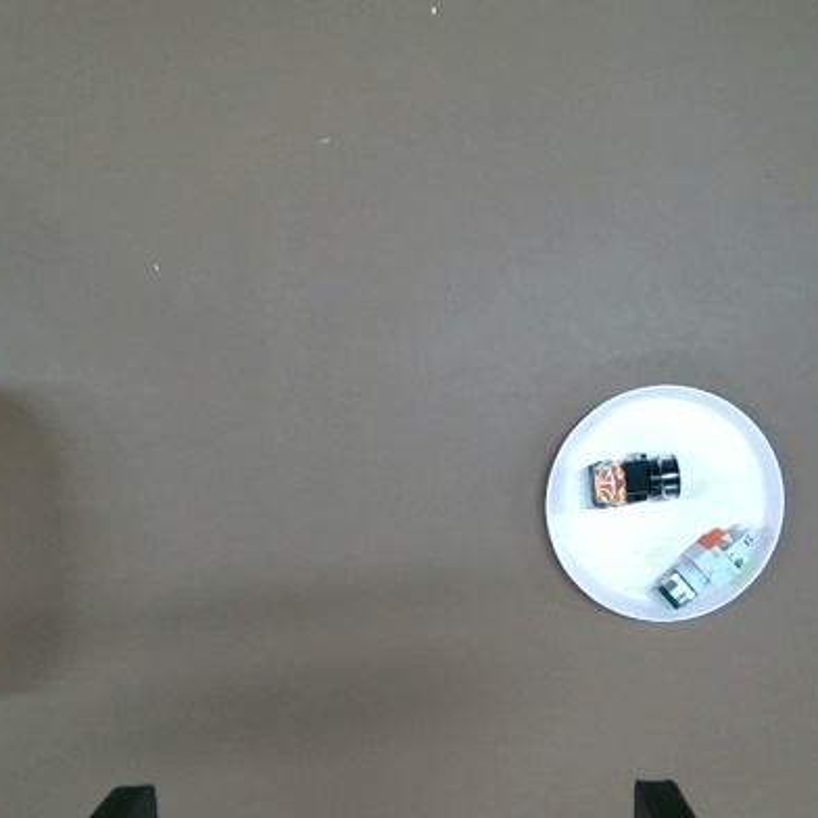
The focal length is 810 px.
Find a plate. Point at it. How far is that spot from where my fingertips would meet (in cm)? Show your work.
Where the fingertips would meet: at (396, 798), depth ≈ 16.4 cm
Plate: at (614, 551), depth ≈ 64.5 cm
Forward = object depth - fingertip depth = 64.5 - 16.4 = 48.1 cm
Right of the fingertips ≈ 14.3 cm
Down from the fingertips ≈ -2.2 cm
Straight-line distance = sqrt(forward^2 + right^2 + down^2) = sqrt(48.1^2 + 14.3^2 + (-2.2)^2) = 50.2 cm
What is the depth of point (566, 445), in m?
0.627
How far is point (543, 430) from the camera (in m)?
0.643
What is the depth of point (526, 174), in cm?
62.5
